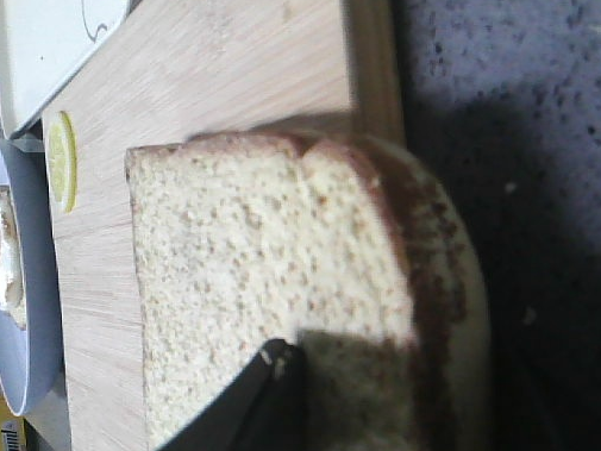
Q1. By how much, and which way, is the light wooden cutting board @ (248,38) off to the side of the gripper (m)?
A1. Close to 0.040m to the left.

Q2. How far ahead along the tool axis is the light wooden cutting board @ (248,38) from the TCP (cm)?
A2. Roughly 8.1cm.

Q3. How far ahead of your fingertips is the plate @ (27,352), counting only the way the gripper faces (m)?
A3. Around 0.256m forward.

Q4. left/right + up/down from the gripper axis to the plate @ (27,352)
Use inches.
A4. The gripper should go 9.8in to the left and 6.3in down.

